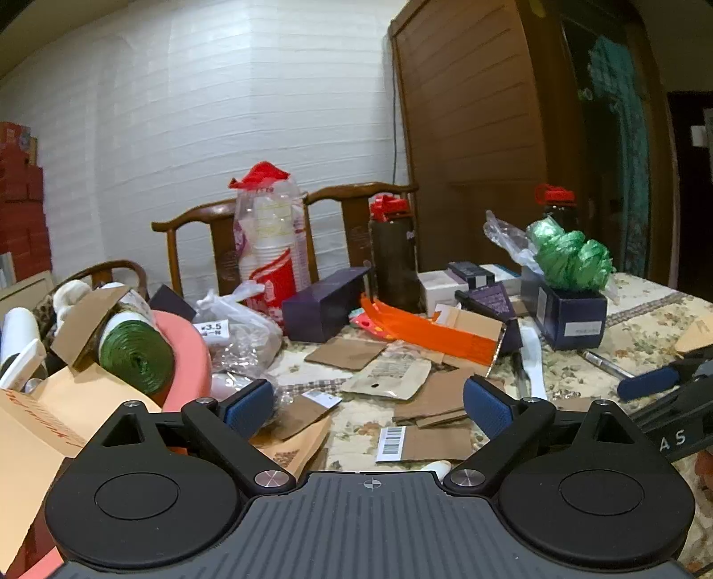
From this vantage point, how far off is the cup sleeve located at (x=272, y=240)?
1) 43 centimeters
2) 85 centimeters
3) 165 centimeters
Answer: 1
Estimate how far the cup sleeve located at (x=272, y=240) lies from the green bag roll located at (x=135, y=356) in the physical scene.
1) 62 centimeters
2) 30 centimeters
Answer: 2
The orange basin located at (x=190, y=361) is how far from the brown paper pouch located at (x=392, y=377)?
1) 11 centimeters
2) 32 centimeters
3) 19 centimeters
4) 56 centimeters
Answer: 3
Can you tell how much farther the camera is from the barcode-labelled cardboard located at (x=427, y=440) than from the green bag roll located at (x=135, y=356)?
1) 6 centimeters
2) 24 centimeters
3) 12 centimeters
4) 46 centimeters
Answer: 1
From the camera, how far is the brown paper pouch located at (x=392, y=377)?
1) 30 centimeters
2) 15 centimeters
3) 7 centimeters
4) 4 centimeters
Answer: 1
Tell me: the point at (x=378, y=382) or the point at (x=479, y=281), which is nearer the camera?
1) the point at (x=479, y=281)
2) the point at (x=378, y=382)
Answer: 2
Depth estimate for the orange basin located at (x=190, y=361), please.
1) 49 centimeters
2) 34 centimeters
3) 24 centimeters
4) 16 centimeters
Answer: 4
